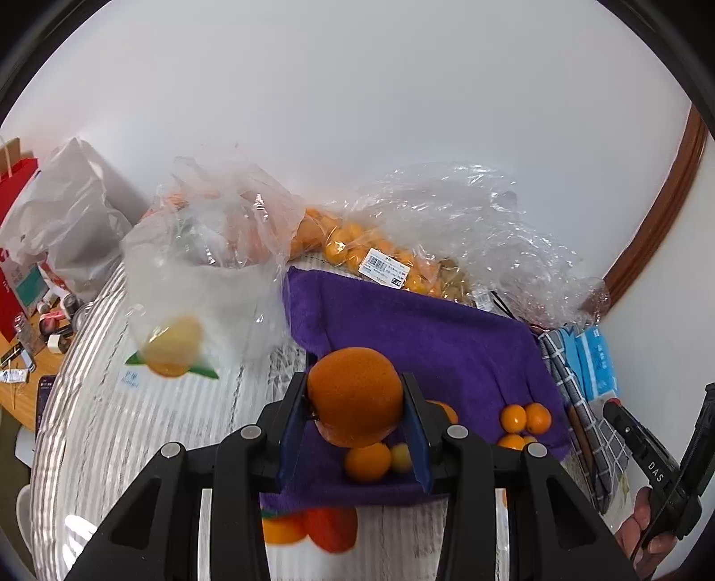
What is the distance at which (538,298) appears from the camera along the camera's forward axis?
429mm

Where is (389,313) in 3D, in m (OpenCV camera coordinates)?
(0.041, 0.004, 0.309)

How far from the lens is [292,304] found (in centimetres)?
24.9

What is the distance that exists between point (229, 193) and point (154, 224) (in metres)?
0.064

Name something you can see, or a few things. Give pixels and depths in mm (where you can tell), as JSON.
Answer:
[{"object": "tablecloth", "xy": [133, 424], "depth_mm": 149}, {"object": "white bag", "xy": [201, 264]}, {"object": "purple towel", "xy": [428, 339], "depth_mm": 319}]

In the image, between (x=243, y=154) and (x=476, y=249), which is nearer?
(x=243, y=154)

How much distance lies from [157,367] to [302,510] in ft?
0.539

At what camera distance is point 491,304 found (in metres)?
0.376

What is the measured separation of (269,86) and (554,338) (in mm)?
546

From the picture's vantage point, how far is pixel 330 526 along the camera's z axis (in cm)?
15.7

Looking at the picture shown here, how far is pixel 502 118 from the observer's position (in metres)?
0.286

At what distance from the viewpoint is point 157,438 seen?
0.499 feet

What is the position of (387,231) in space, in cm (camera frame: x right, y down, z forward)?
(4.7, -10.8, 36.8)

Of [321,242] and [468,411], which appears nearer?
[468,411]

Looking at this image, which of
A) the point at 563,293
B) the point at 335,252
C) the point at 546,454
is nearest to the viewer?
the point at 546,454

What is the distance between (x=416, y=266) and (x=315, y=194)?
0.175 meters

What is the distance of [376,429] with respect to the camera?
98 millimetres

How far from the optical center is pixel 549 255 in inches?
14.19
